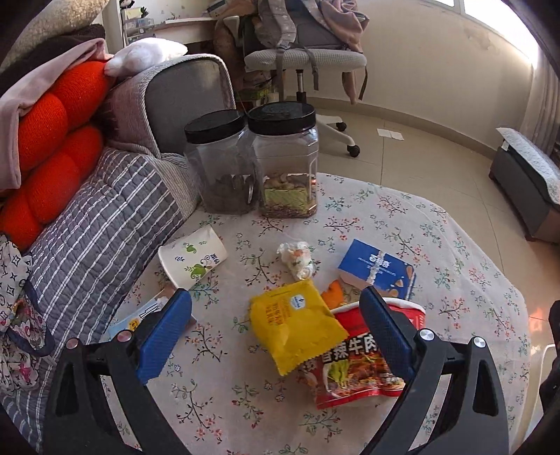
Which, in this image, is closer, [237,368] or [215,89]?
[237,368]

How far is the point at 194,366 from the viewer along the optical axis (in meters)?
0.199

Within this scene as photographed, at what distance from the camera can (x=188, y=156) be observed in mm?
289

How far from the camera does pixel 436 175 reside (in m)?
0.816

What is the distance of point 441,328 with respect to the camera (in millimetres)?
191

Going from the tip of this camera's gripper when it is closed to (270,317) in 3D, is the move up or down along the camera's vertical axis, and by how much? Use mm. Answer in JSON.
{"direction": "down", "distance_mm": 43}

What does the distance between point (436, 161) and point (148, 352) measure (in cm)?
133.0

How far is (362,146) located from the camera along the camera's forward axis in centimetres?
100.7

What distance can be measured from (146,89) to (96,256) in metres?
0.244

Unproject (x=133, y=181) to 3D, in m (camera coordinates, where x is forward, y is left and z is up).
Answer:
(0.264, 0.212, 0.076)

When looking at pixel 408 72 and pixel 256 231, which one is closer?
pixel 256 231

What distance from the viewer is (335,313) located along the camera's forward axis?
171 mm

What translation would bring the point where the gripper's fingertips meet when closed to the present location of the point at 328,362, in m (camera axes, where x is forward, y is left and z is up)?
(0.017, -0.043, -0.071)

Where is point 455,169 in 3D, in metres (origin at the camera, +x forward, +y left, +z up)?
(0.846, -0.987, 0.342)

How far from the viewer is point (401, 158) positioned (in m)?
0.923

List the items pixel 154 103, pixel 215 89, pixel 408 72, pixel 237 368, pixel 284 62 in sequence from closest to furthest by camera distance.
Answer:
pixel 237 368
pixel 154 103
pixel 215 89
pixel 284 62
pixel 408 72

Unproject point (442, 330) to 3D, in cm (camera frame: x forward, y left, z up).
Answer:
(18.9, -20.8, -12.3)

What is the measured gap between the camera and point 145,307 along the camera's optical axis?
21.6 cm

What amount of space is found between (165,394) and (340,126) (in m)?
1.348

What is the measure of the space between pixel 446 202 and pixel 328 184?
69.4 cm

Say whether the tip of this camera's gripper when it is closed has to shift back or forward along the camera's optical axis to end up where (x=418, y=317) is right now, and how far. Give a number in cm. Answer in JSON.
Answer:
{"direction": "forward", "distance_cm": 2.4}

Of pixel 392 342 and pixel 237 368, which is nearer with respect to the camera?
pixel 392 342

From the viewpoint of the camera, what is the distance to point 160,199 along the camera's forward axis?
11.76 inches

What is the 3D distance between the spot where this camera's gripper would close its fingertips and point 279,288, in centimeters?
11.1

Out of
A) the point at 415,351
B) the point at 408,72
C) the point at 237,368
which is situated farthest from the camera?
the point at 408,72

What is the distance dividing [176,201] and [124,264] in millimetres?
133

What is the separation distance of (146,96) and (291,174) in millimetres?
248
